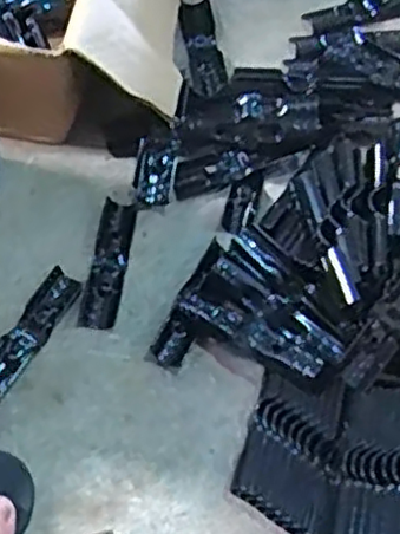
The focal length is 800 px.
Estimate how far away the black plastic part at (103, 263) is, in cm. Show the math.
Edges: (123, 205), (93, 329)
Real size ~ 11.7 cm
Size in the image = sqrt((123 - 93)**2 + (329 - 205)**2) = 128 px
Distance from the camera = focal length * real size / size in the image = 800 * 11.7 / 128 = 73.1 cm
